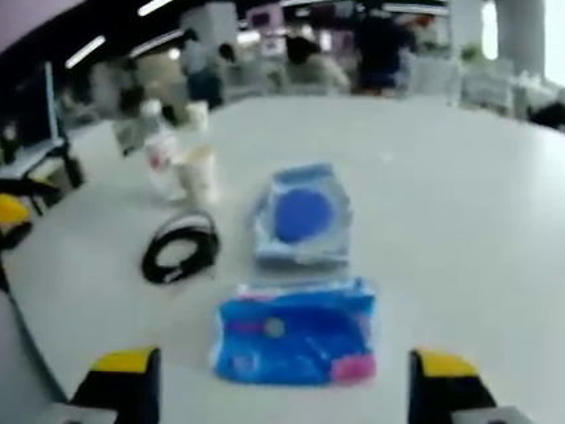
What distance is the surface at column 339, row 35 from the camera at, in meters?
2.888 m

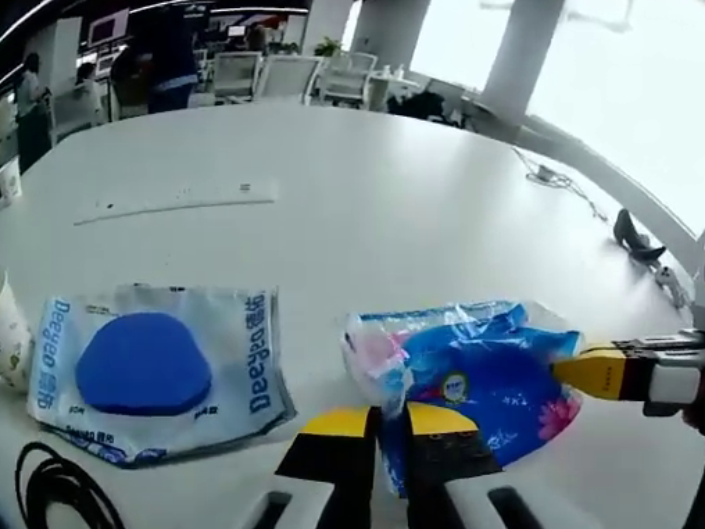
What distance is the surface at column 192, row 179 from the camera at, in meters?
0.359 m

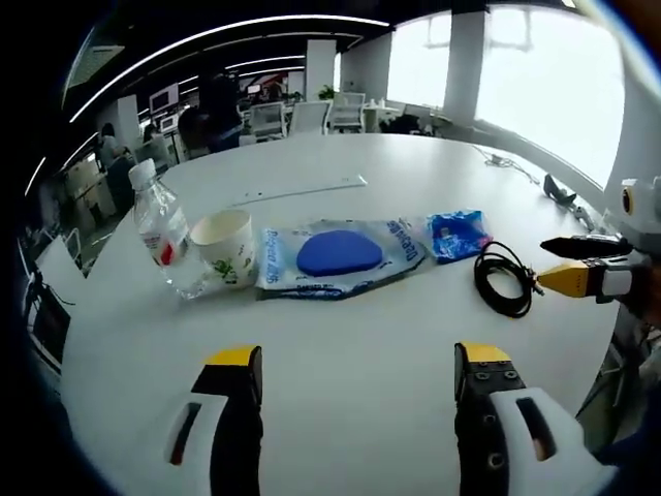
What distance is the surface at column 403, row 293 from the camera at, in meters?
0.252 m

